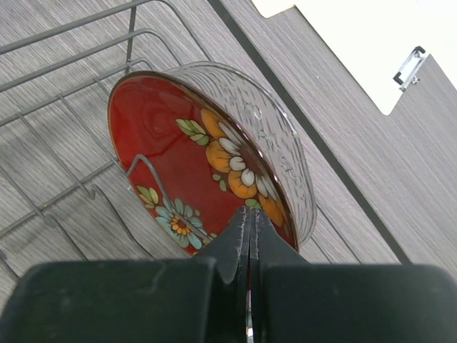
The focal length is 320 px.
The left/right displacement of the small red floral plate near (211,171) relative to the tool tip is 2.4 cm to the left.
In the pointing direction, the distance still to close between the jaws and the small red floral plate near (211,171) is 4.0 cm.
